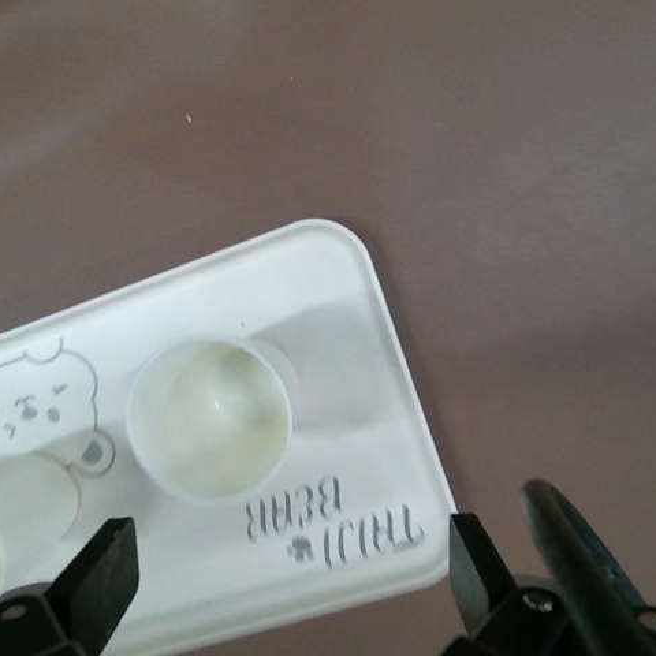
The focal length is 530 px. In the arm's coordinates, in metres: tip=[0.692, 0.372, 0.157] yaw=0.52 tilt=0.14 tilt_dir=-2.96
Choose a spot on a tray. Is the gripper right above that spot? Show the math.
Tray: at (351, 294)
Going straight down, the gripper lands at: (340, 413)
Gap right in the picture ≈ 0.008 m
Gap up in the picture ≈ 0.069 m
Picture right, in the arm's axes = (cos(yaw), sin(yaw)) = (cos(0.52), sin(0.52)) = (0.868, 0.497)
Picture up, in the arm's axes = (-sin(yaw), cos(yaw)) = (-0.497, 0.868)
Move = gap right × picture right + gap up × picture up = 0.008 × (0.868, 0.497) + 0.069 × (-0.497, 0.868) = (-0.027, 0.064) m
Target = tip + move = (0.692, 0.372) + (-0.027, 0.064) = (0.665, 0.436) m
Length of the move = √((-0.027)² + 0.064²) = 0.069 m
Lined up (within 0.02 m)? 0.069 ≥ 0.02, so no
